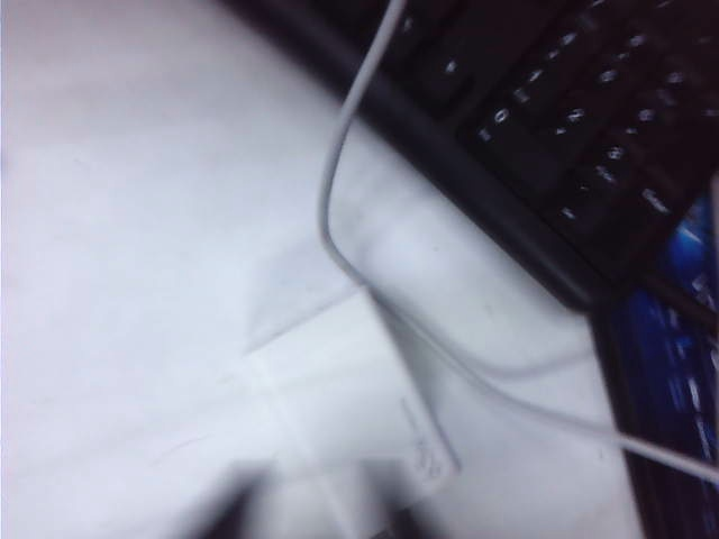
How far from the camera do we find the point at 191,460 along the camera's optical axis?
7.01 inches

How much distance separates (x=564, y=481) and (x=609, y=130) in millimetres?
137

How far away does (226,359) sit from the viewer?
0.18m

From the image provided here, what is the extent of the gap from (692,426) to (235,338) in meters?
0.18

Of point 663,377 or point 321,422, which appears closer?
point 321,422

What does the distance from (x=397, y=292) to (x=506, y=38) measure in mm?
97

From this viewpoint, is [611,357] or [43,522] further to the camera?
[611,357]

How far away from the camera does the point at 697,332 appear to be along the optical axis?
0.681ft

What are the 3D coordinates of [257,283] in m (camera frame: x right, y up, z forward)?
(-0.039, -0.006, 0.186)

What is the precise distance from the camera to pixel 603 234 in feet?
0.59

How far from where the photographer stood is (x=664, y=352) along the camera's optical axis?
0.694ft

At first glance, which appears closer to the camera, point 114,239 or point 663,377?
point 114,239

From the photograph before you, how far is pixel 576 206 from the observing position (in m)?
0.18

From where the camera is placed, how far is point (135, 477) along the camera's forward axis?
174mm

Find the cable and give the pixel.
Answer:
(326,213)

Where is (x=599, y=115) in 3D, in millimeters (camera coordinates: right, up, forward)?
(82, 54, 180)

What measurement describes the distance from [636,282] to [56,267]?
20.2cm

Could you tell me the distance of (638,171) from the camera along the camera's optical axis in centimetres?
18.2
